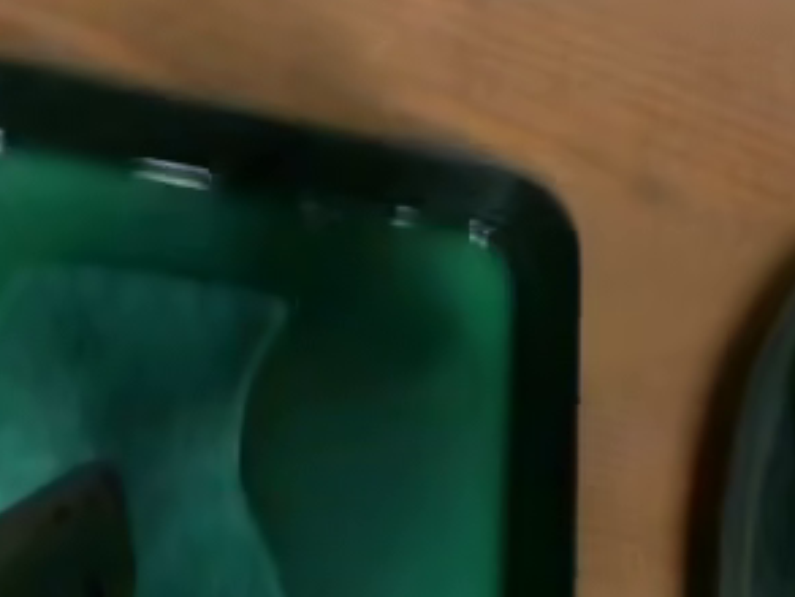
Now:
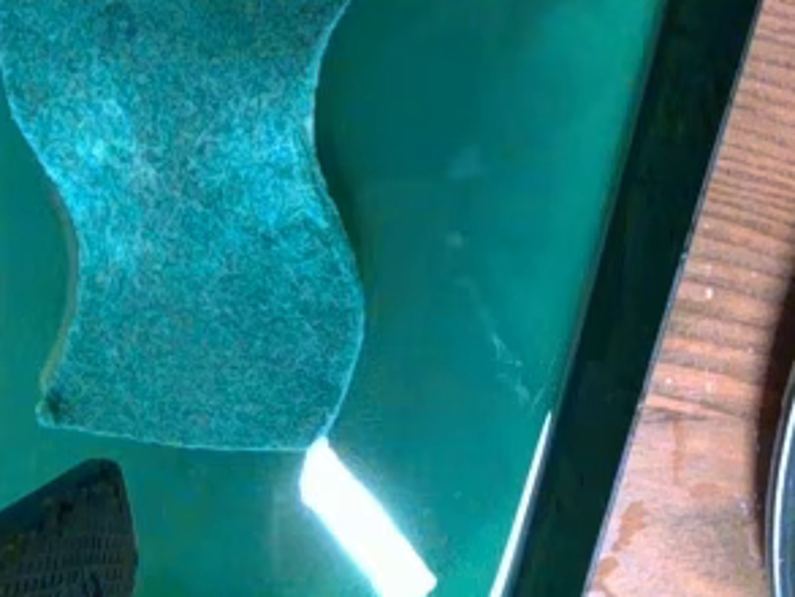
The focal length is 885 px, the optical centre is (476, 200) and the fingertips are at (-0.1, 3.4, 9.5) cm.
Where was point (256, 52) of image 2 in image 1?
[197, 374]
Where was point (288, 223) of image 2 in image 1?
[218, 534]
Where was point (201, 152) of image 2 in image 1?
[143, 460]
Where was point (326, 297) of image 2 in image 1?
out of view
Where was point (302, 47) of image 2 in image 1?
[234, 371]
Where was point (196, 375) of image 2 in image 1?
out of view
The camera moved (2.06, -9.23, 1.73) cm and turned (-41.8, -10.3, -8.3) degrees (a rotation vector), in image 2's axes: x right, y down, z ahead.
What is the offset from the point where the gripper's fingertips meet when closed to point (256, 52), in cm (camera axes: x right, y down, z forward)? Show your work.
Match in image 1: (197, 374)
Lens distortion: small
Corrected for the turn = (197, 374) rotated by (41.8, 10.3, 8.3) degrees = (370, -355)
Shift in y = -355 - 52 = -407 px
Pixels from centre = -355 - 200 = -555 px
Depth = (focal length * move down - pixels from centre * move ahead) / shift = (885 * (-9.23) - (-555) * 1.73) / (-407) = (-8168.55 - (-960.15)) / (-407) = -7208.4 / (-407) = 17.7 cm
Right of the camera = (x - centre x) * depth / focal length = (256 - 476) * 17.7 / 885 = -4.4 cm
Down from the camera = (y - centre y) * depth / focal length = (52 - 200) * 17.7 / 885 = -3.0 cm
Offset = (right, down, depth) - fingertips = (-4.4, -3.0, 17.7) - (-0.1, 3.4, 9.5) = (-4.3, -6.4, 8.2) cm
Between the fingers? no
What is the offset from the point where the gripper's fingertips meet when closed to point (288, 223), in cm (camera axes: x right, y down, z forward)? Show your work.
Match in image 1: (218, 534)
Lens distortion: small
Corrected for the turn = (218, 534) rotated by (41.8, 10.3, 8.3) degrees = (392, -171)
Shift in y = -171 - 223 = -394 px
Pixels from centre = -171 - 200 = -371 px
Depth = (focal length * move down - pixels from centre * move ahead) / shift = (885 * (-9.23) - (-371) * 1.73) / (-394) = (-8168.55 - (-641.83)) / (-394) = -7526.72 / (-394) = 19.1 cm
Right of the camera = (x - centre x) * depth / focal length = (288 - 476) * 19.1 / 885 = -4.1 cm
Down from the camera = (y - centre y) * depth / focal length = (223 - 200) * 19.1 / 885 = 0.5 cm
Offset = (right, down, depth) - fingertips = (-4.1, 0.5, 19.1) - (-0.1, 3.4, 9.5) = (-4.0, -2.9, 9.6) cm
Between the fingers? no
